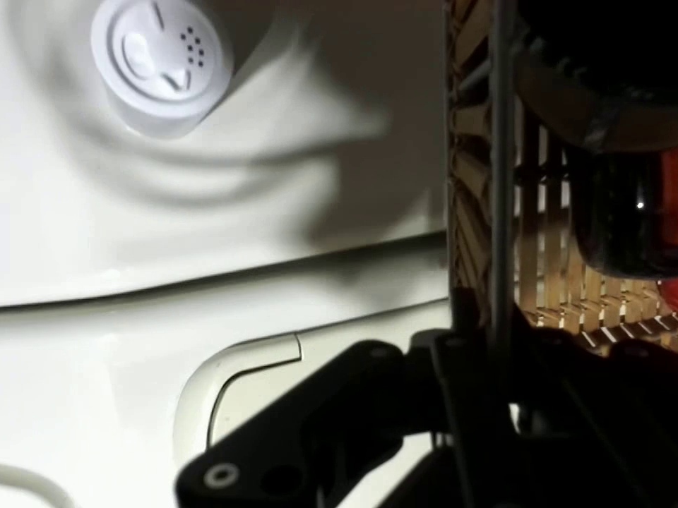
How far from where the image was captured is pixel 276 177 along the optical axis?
275mm

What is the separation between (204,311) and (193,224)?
1.74 inches

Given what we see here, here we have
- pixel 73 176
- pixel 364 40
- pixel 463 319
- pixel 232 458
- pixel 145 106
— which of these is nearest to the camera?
pixel 232 458

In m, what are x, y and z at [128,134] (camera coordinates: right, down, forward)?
(-0.097, -0.056, 0.252)

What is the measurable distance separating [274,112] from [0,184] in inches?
4.98

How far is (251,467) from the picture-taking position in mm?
87

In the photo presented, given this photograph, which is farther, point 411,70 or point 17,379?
point 411,70

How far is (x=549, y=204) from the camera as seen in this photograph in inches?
8.90

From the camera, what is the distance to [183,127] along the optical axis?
253 mm

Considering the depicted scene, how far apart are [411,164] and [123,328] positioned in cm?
17.4

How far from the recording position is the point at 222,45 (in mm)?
173

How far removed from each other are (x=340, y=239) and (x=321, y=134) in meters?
0.06

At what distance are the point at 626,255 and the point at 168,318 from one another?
0.684 feet

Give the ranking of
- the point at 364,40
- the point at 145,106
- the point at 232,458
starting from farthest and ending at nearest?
the point at 364,40 > the point at 145,106 > the point at 232,458

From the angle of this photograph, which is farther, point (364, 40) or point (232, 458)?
point (364, 40)

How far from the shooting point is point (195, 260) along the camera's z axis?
26.9cm

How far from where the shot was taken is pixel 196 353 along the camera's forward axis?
270mm

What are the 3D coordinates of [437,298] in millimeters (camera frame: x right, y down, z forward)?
(60, 27, 310)

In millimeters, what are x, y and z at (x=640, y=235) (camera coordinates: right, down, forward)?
(107, -7, 176)

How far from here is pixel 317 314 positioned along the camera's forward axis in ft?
0.94

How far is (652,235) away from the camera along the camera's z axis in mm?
173

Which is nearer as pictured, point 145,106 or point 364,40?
point 145,106

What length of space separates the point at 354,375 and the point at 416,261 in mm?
200
